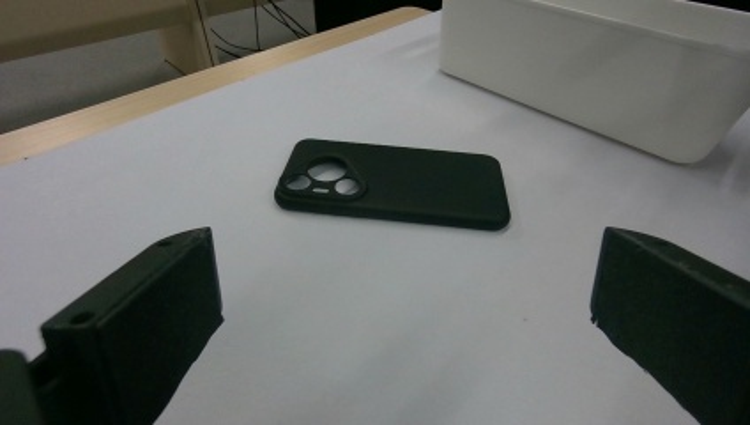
Give me the range from the camera to the black soft-plastic phone case. A rough figure will do.
about 28cm
real length of the black soft-plastic phone case? A rough figure will do.
about 16cm
